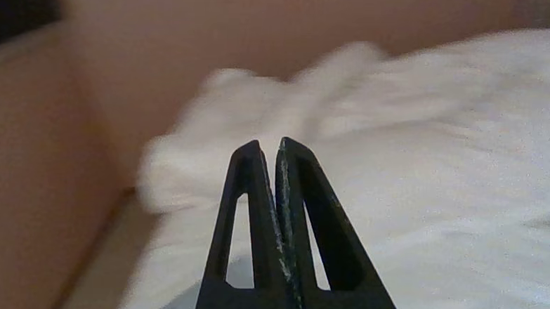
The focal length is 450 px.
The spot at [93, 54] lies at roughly 7.8 ft from the camera.
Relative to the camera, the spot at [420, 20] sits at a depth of 7.7 ft.
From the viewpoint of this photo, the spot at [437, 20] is 7.7 ft away.
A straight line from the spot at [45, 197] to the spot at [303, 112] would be 4.2 ft long.
